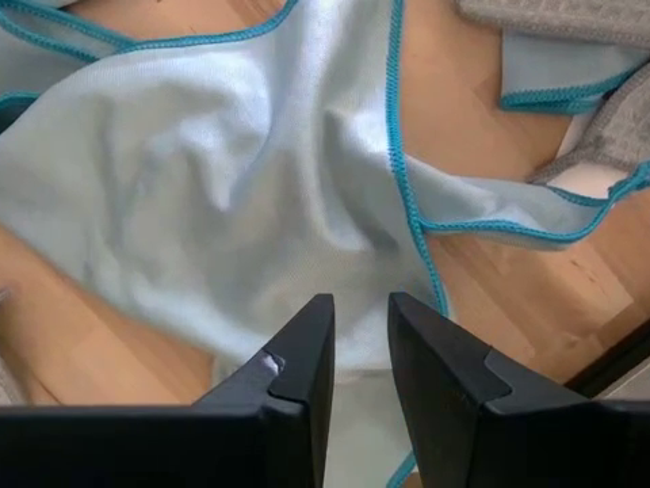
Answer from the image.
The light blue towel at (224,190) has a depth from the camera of 19.1cm.
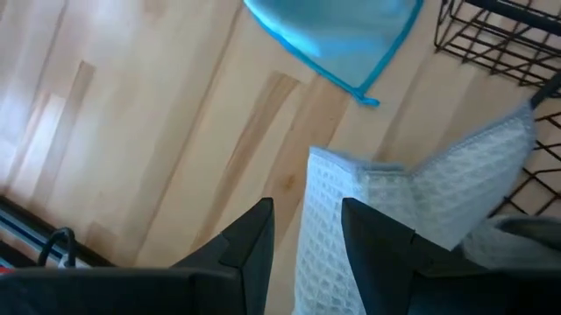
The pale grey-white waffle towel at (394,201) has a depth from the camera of 13.0cm.
